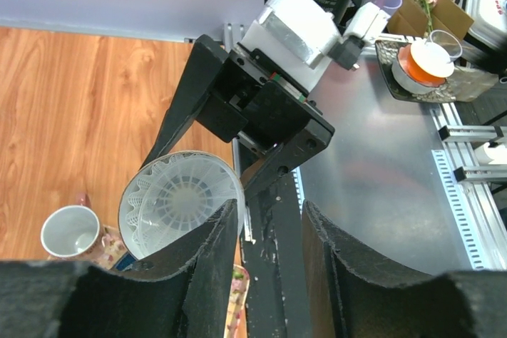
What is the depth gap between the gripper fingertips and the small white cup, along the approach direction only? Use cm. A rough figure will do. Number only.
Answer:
13
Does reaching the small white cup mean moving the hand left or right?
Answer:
left
